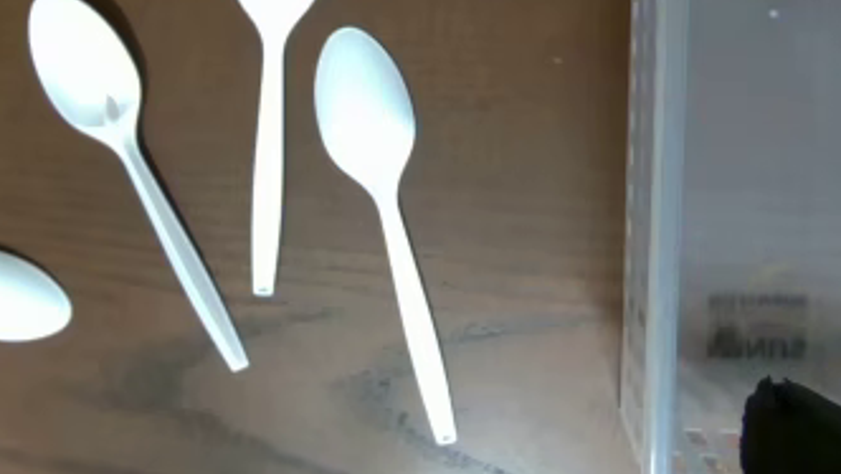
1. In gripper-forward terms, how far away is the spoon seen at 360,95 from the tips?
Approximately 22.7 centimetres.
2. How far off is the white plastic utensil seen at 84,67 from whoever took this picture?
Approximately 32.5 centimetres.
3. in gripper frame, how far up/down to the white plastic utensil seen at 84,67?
4.7 centimetres down.
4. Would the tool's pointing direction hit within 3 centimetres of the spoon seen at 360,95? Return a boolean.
False
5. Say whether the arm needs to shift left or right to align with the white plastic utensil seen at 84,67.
Left.
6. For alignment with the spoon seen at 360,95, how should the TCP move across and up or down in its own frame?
0.5 centimetres right, 5.6 centimetres down.
